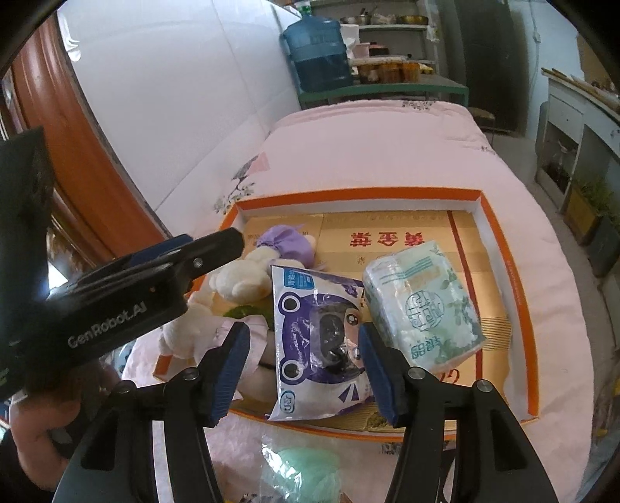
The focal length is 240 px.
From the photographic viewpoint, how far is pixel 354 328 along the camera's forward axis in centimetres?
15.0

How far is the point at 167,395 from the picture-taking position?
0.200ft

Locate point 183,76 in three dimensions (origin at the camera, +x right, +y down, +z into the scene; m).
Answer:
(-0.225, -0.348, 0.292)

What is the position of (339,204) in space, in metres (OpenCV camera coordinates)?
(0.038, -0.068, 0.263)

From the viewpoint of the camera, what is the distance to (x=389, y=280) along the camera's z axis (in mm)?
138

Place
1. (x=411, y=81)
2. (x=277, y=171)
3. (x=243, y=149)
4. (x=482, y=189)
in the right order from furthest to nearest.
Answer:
1. (x=411, y=81)
2. (x=243, y=149)
3. (x=277, y=171)
4. (x=482, y=189)

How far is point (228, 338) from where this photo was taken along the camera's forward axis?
0.099m

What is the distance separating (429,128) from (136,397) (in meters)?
0.563

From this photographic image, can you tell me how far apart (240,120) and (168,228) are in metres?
0.345

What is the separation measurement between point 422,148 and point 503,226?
0.688ft

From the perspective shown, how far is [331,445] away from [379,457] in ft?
0.117

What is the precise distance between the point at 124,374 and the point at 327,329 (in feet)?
0.861

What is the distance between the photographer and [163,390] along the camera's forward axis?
65 millimetres

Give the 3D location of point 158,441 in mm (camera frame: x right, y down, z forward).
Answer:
(-140, 167, 147)

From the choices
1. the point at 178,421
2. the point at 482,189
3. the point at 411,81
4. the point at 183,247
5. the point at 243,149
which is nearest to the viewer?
the point at 178,421

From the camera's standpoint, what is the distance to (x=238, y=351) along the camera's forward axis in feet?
0.328

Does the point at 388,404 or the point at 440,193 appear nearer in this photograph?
the point at 388,404

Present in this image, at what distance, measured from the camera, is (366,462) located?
117 mm

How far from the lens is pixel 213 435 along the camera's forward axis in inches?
5.89

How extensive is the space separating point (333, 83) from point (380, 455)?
123.7cm

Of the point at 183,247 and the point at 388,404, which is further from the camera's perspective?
the point at 183,247

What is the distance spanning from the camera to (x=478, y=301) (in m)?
0.161
